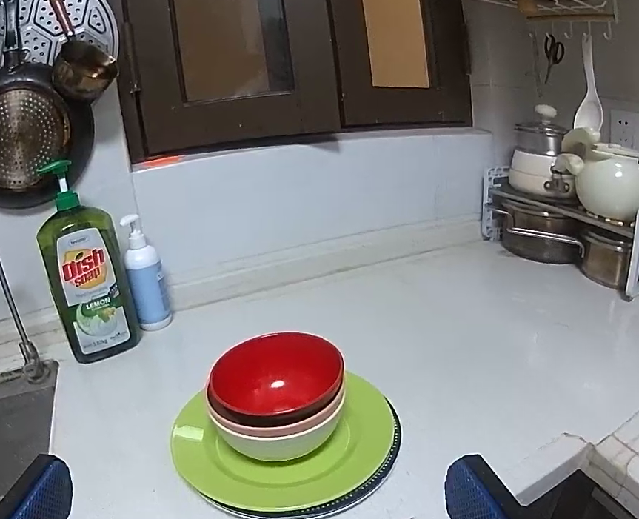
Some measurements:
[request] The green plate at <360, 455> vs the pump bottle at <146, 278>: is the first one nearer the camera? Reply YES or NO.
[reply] YES
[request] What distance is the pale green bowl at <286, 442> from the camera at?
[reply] 31.3 centimetres
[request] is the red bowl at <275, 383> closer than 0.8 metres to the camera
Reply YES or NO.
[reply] YES
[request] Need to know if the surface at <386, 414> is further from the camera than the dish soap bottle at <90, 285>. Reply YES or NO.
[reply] NO
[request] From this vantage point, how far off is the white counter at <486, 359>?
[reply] 49.5 centimetres
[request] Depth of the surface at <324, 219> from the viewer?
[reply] 75.0 centimetres
